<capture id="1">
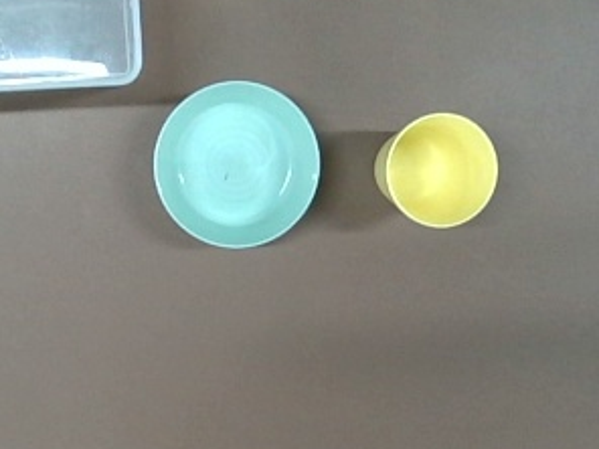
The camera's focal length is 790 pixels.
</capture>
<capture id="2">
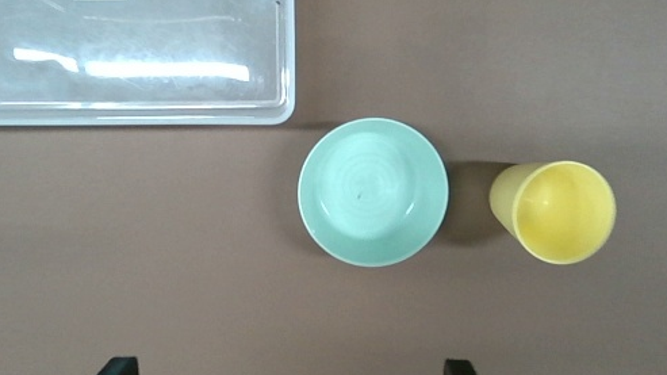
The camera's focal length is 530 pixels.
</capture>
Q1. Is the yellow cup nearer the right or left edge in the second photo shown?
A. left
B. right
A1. B

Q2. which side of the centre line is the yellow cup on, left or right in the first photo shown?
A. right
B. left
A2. A

